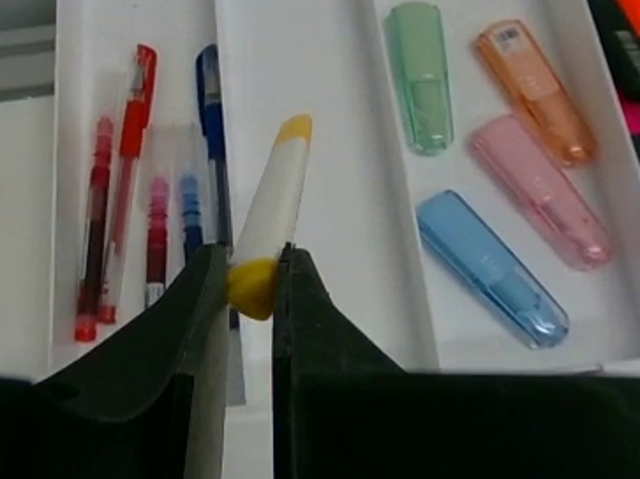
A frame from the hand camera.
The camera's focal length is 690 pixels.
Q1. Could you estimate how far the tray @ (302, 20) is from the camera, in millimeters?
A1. 370 millimeters

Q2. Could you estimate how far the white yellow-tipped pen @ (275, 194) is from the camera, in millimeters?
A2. 162 millimeters

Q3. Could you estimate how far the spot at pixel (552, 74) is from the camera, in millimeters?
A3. 352 millimeters

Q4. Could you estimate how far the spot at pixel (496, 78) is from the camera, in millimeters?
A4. 361 millimeters

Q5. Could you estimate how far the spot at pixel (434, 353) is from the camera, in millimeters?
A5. 298 millimeters

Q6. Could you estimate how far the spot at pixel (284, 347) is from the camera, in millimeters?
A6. 92 millimeters

